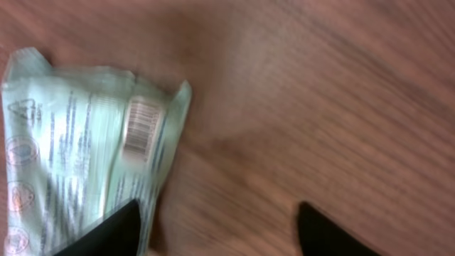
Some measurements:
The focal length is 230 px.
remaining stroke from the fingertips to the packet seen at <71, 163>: 1.0 inches
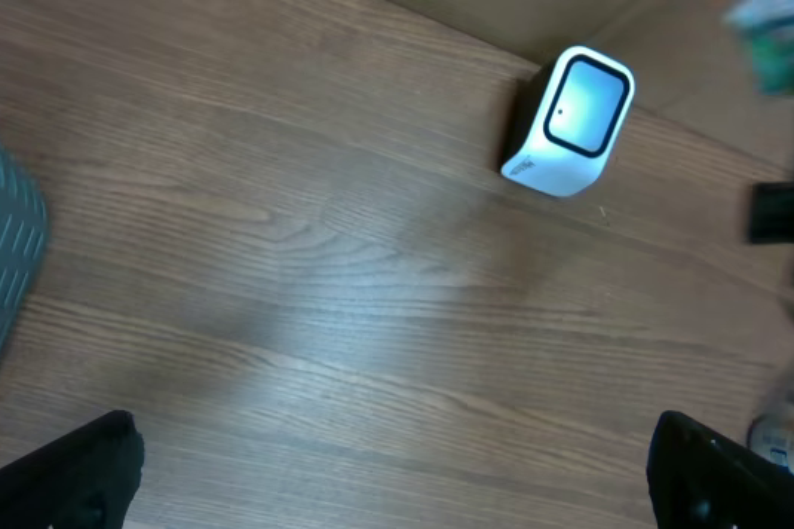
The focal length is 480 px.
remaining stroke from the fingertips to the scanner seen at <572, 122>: 16.0 inches
